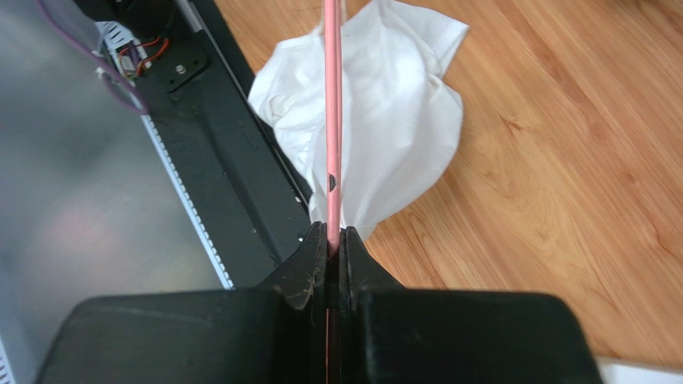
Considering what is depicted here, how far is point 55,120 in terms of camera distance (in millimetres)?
483

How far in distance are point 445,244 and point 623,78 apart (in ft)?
0.73

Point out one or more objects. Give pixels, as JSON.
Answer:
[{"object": "wire", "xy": [332, 160]}]

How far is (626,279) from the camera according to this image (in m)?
0.30

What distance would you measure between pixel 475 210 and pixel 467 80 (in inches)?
5.21

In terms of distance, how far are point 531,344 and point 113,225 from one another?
512 mm

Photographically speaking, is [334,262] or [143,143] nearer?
[334,262]

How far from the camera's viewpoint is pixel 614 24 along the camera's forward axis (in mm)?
321

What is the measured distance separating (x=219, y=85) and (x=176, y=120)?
71 mm

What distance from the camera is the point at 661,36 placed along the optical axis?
12.26 inches

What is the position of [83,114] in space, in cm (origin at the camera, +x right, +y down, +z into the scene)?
(-35.1, -10.5, 47.1)

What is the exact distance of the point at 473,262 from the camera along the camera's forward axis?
334 millimetres

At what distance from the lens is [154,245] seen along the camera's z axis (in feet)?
1.38

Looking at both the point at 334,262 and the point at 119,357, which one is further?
the point at 334,262

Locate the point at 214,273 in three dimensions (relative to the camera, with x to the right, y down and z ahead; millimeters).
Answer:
(-143, 96, 398)

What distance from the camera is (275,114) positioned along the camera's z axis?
36.0 centimetres

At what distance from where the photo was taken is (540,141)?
32.8 centimetres

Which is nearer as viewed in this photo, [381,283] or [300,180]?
[381,283]
